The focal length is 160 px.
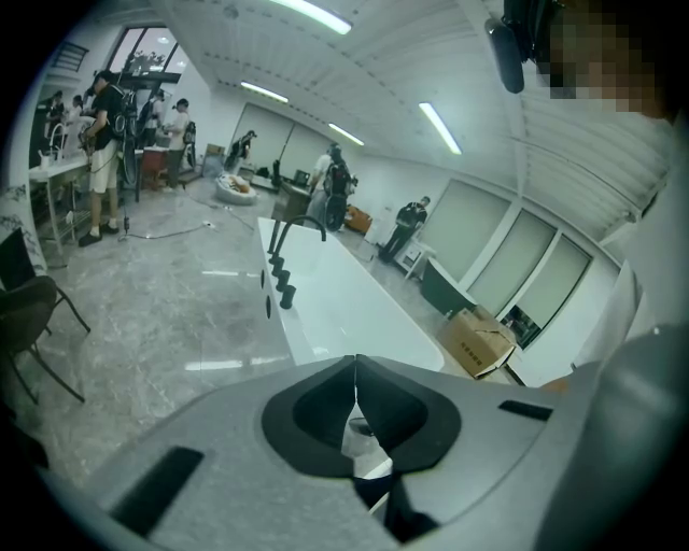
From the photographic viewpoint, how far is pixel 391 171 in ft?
14.436

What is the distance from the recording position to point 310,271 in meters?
1.577

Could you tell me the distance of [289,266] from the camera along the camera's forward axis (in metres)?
1.436

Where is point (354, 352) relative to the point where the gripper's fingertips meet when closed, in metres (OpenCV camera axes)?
(0.032, 0.484, 0.981)

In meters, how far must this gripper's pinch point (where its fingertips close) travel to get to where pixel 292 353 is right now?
0.419

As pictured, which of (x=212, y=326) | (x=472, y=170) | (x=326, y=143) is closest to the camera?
(x=212, y=326)

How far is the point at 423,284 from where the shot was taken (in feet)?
9.754

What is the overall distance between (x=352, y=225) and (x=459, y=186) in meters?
2.994

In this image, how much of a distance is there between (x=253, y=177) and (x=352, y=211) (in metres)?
3.549

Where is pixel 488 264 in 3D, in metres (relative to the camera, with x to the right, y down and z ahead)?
(2.792, -0.249, 2.693)

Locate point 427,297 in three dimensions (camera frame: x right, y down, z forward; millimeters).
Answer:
(1491, 399, 2901)

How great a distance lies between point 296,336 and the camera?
503 millimetres

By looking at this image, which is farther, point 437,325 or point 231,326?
point 437,325

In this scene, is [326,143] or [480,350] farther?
[326,143]

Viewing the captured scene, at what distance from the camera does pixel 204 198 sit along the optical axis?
2.229 m

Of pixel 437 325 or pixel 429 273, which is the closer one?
pixel 437 325

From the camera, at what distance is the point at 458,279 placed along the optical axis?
3137 mm

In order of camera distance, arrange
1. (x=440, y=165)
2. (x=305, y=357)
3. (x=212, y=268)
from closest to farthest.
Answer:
(x=305, y=357)
(x=212, y=268)
(x=440, y=165)

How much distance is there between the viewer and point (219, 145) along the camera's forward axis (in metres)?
3.314

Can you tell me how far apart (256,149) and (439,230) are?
6001mm

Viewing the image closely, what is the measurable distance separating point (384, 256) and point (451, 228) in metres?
1.680

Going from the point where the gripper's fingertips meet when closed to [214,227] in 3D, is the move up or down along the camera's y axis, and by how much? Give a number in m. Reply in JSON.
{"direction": "up", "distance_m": 0.687}

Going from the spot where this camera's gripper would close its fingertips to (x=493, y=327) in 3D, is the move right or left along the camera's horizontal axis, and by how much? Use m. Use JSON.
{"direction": "right", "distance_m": 2.070}

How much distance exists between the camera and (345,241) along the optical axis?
3.684m

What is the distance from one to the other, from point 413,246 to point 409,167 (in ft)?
8.410

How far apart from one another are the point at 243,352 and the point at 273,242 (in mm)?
689

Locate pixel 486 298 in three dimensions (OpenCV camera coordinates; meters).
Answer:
(2.740, 0.444, 2.693)
